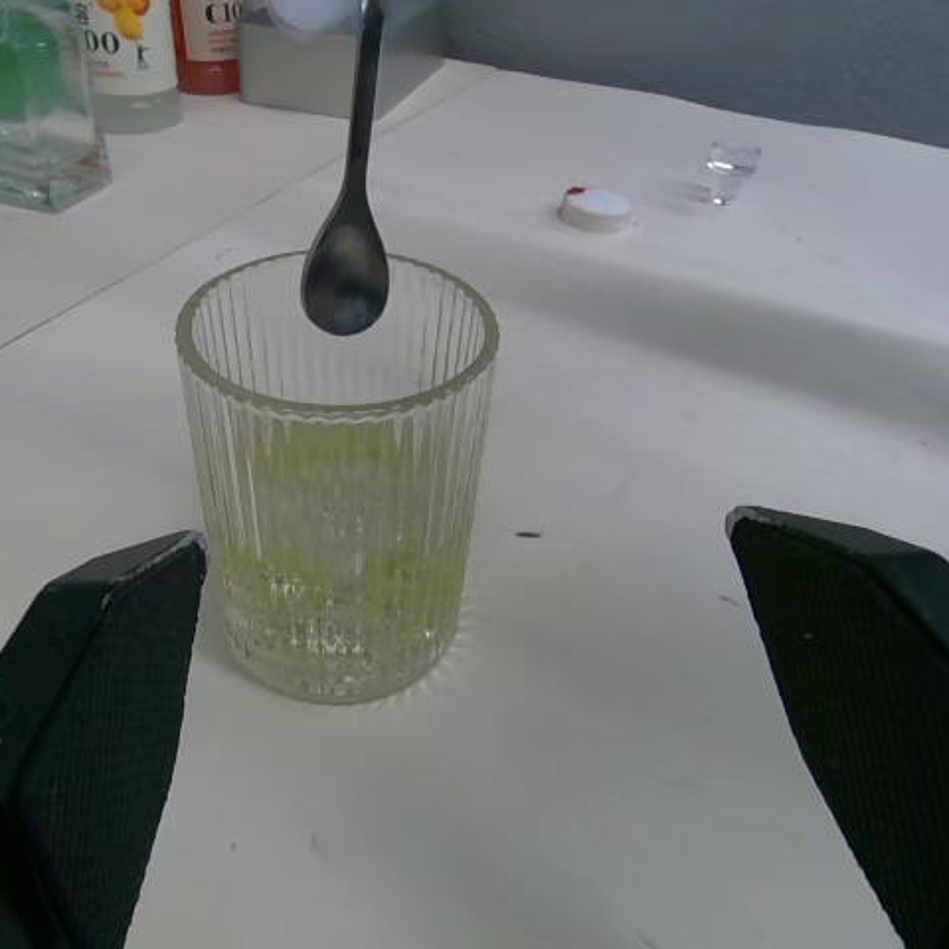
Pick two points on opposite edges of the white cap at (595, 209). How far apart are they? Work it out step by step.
Real size ≈ 3.8 cm
Opposite edges: (562, 205), (633, 215)
Apparent size = √((633 − 562)² + (215 − 205)²) = 72 px
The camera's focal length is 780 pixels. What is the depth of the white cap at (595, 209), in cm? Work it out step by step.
Distance from the camera = focal length × real size ÷ apparent size = 780 × 3.8 ÷ 72 = 41.2 cm
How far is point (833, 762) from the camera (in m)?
0.08
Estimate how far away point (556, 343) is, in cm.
33.5
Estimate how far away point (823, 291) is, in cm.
38.0
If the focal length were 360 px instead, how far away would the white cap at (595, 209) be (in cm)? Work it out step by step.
Distance from the camera = focal length × real size ÷ apparent size = 360 × 3.8 ÷ 72 = 19.0 cm
